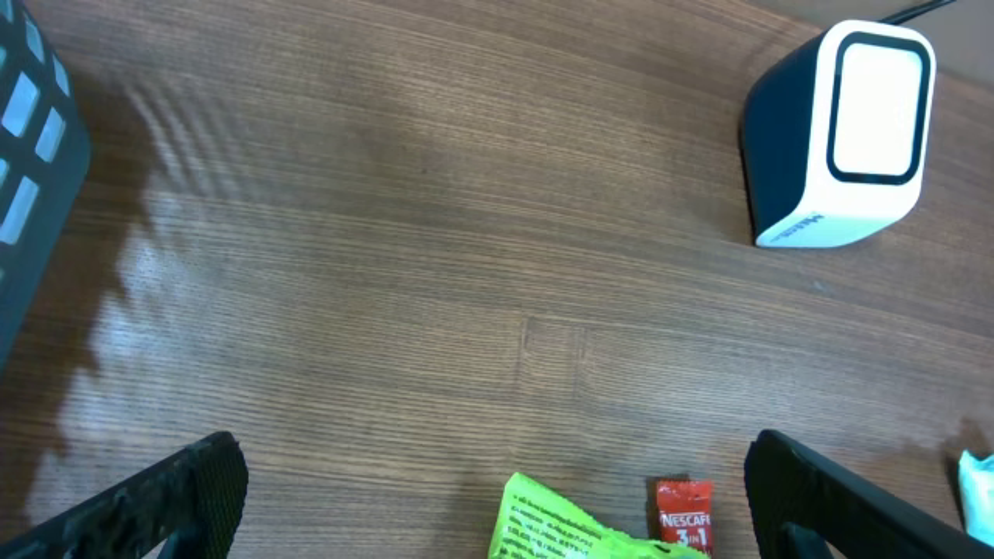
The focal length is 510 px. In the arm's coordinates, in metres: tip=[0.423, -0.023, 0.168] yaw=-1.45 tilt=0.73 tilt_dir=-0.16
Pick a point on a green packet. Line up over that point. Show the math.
Green packet: pixel (547, 530)
Going straight down, the gripper lands at: (412, 424)
Offset right in the picture ≈ 0.064 m
Offset up in the picture ≈ -0.050 m
Picture right, in the arm's axes = (cos(yaw), sin(yaw)) = (cos(-1.45), sin(-1.45)) = (0.121, -0.993)
Picture up, in the arm's axes = (-sin(yaw), cos(yaw)) = (0.993, 0.121)
Move = offset right × picture right + offset up × picture up = 0.064 × (0.121, -0.993) + (-0.050) × (0.993, 0.121) = (-0.042, -0.070) m
Target = tip + move = (0.423, -0.023) + (-0.042, -0.070) = (0.381, -0.093) m
Distance to move = √((-0.042)² + (-0.070)²) = 0.082 m
Lined up already (within 0.02 m)? 0.082 ≥ 0.02, so no
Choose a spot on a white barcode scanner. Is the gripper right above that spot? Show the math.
White barcode scanner: pixel (836, 114)
Going straight down, the gripper lands at: (412, 424)
Offset right in the picture ≈ 0.229 m
Offset up in the picture ≈ 0.175 m
Picture right, in the arm's axes = (cos(yaw), sin(yaw)) = (cos(-1.45), sin(-1.45)) = (0.121, -0.993)
Picture up, in the arm's axes = (-sin(yaw), cos(yaw)) = (0.993, 0.121)
Move = offset right × picture right + offset up × picture up = 0.229 × (0.121, -0.993) + 0.175 × (0.993, 0.121) = (0.201, -0.206) m
Target = tip + move = (0.423, -0.023) + (0.201, -0.206) = (0.624, -0.229) m
Distance to move = √(0.201² + (-0.206)²) = 0.288 m
Lined up (within 0.02 m)? 0.288 ≥ 0.02, so no
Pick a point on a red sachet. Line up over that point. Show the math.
Red sachet: pixel (681, 497)
Going straight down, the gripper lands at: (412, 424)
Offset right in the picture ≈ 0.154 m
Offset up in the picture ≈ -0.042 m
Picture right, in the arm's axes = (cos(yaw), sin(yaw)) = (cos(-1.45), sin(-1.45)) = (0.121, -0.993)
Picture up, in the arm's axes = (-sin(yaw), cos(yaw)) = (0.993, 0.121)
Move = offset right × picture right + offset up × picture up = 0.154 × (0.121, -0.993) + (-0.042) × (0.993, 0.121) = (-0.023, -0.158) m
Target = tip + move = (0.423, -0.023) + (-0.023, -0.158) = (0.400, -0.181) m
Distance to move = √((-0.023)² + (-0.158)²) = 0.160 m
Lined up already (within 0.02 m)? 0.160 ≥ 0.02, so no
